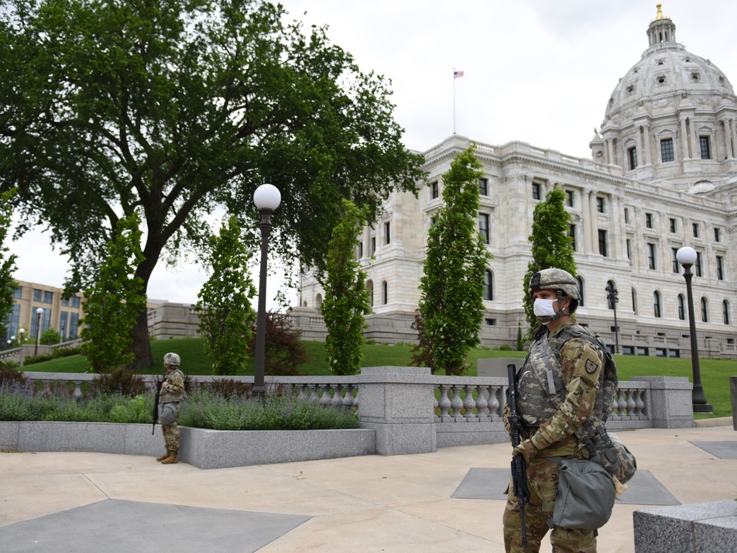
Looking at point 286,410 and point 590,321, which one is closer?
point 286,410

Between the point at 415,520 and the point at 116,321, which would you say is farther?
the point at 116,321

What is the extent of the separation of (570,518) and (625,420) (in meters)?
12.5

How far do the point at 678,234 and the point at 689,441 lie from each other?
241 ft

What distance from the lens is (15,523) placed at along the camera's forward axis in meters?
5.87

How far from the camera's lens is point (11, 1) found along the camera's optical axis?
74.6 feet

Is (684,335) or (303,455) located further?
(684,335)

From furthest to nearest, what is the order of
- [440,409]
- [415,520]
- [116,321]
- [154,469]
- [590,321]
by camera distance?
[590,321], [116,321], [440,409], [154,469], [415,520]

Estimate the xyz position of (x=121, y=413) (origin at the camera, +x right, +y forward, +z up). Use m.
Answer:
(-4.63, 11.64, -2.58)

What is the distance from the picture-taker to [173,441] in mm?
10060

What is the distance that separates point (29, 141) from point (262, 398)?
16.1 m

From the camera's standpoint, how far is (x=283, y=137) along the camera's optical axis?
2425 cm

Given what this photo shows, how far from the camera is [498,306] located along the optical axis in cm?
5705

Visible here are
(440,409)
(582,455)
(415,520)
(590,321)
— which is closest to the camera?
(582,455)

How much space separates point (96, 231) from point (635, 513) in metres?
25.4

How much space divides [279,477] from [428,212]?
51309 millimetres

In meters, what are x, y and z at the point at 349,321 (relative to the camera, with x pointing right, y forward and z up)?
(-0.59, 19.32, -1.39)

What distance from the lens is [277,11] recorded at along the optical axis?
2499cm

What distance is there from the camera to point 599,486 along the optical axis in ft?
11.4

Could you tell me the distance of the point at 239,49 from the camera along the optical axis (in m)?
23.3

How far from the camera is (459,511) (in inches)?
255

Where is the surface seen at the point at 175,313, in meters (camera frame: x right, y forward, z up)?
(-11.61, 37.29, -2.21)

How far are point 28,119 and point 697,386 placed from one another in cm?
2357
